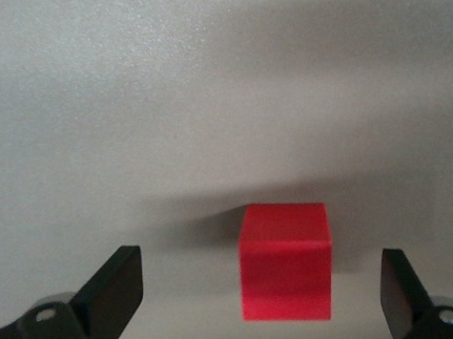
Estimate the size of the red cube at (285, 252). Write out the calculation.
Physical span ≈ 4.4 cm
Edges: (285, 204), (285, 320)
Span in pixels = 320 - 204 = 116 px
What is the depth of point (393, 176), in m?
0.172
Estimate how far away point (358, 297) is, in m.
0.185
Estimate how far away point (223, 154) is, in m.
0.172
